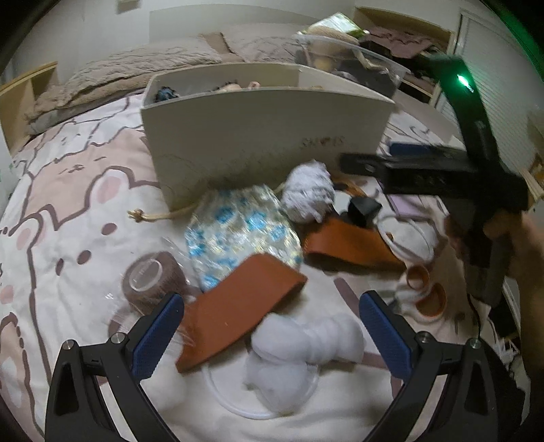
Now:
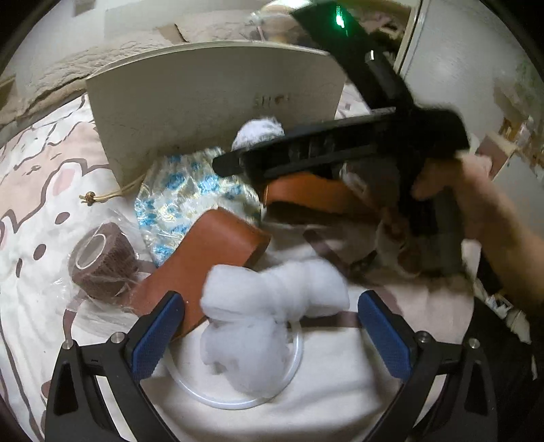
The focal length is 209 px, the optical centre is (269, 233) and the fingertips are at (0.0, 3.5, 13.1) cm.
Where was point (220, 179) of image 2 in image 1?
[266, 216]
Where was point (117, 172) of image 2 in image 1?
[167, 196]
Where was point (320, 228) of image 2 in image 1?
[350, 277]
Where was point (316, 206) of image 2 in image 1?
[350, 260]
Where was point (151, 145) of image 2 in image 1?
[202, 176]
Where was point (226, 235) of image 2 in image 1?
[270, 278]
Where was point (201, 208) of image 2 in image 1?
[247, 243]
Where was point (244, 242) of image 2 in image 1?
[284, 282]
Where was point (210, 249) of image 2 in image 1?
[255, 287]
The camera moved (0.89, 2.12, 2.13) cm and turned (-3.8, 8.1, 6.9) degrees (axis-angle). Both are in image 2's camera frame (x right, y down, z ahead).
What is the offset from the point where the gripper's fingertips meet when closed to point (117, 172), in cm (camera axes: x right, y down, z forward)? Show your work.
In image 1: (167, 196)
Lens distortion: too large to triangulate
Depth ≈ 15.3 cm
Right of the camera ≈ -14.5 cm
Down from the camera ≈ -5.8 cm
Offset = (right, down, depth) - fingertips = (-14.5, -5.8, 15.3) - (0.0, 3.5, 13.1) = (-14.5, -9.3, 2.2) cm
Is that point where the fingertips would close? no
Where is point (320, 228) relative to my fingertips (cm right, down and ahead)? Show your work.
In image 1: (350, 277)
Lens distortion: too large to triangulate
Depth ≈ 14.9 cm
Right of the camera = (x - centre x) * depth / focal length = (320 - 269) * 14.9 / 209 = 3.6 cm
Down from the camera = (y - centre y) * depth / focal length = (228 - 233) * 14.9 / 209 = -0.4 cm
Offset = (right, down, depth) - fingertips = (3.6, -0.4, 14.9) - (0.0, 3.5, 13.1) = (3.6, -3.9, 1.8) cm
Is that point where the fingertips would close? no
